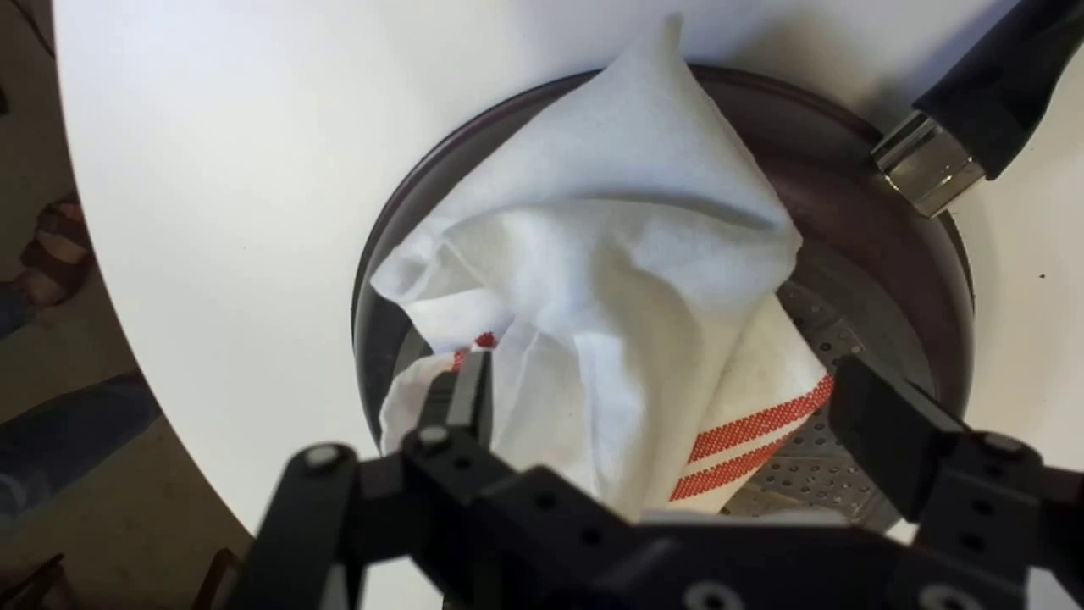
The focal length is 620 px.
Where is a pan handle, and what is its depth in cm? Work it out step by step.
Location: (958, 142)
Edge pixels: (957, 62), (1030, 135)
Span in the image = √((1030 − 957)² + (135 − 62)²) = 103 px
Actual span ≈ 3.5 cm
Distance = focal length × actual span / span in the image = 620 × 3.5 / 103 = 21.1 cm
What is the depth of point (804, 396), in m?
0.218
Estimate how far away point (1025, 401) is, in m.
0.318
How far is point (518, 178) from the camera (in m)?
0.222
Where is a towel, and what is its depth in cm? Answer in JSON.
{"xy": [596, 261], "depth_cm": 18.9}
